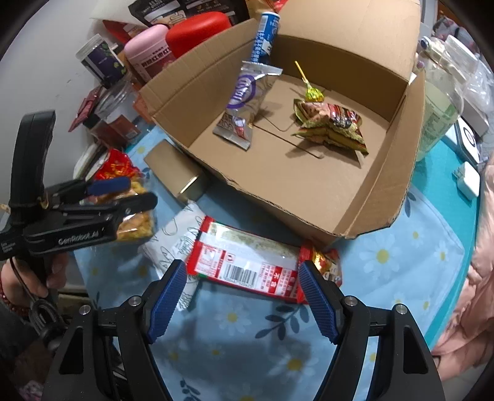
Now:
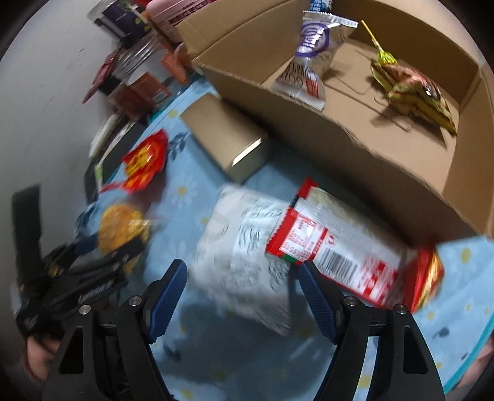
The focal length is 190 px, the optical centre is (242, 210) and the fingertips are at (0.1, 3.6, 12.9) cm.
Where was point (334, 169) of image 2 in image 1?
[243, 196]
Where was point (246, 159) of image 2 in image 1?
[189, 190]
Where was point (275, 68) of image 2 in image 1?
[216, 116]
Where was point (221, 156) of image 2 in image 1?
[172, 188]
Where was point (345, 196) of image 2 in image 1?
[258, 216]
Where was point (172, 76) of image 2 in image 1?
[141, 115]
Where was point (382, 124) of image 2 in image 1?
[296, 155]
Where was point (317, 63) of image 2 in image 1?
[246, 110]
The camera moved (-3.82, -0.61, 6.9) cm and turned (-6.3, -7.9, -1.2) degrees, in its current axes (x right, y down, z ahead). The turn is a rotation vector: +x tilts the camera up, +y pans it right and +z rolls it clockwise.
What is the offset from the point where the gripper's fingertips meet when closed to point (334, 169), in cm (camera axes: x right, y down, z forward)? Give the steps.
Same point in image 1: (243, 196)
Lens distortion: too large to triangulate
Depth by eye ≈ 12.6 cm
Right of the camera ≈ 6.7 cm
Down from the camera ≈ -3.0 cm
From the fingertips = (right, down, depth) - fingertips = (6.7, -3.0, 12.6) - (0.1, 3.6, 12.9) = (6.6, -6.6, -0.3) cm
Would the fingertips close on that exact spot? no
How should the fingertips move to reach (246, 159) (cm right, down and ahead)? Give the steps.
Same point in image 1: (189, 190)
Lens distortion: too large to triangulate
Depth by eye ≈ 14.7 cm
Right of the camera ≈ 0.3 cm
Down from the camera ≈ -4.1 cm
From the fingertips = (right, down, depth) - fingertips = (0.3, -4.1, 14.7) - (0.1, 3.6, 12.9) = (0.2, -7.7, 1.8) cm
Would the fingertips close on that exact spot? no
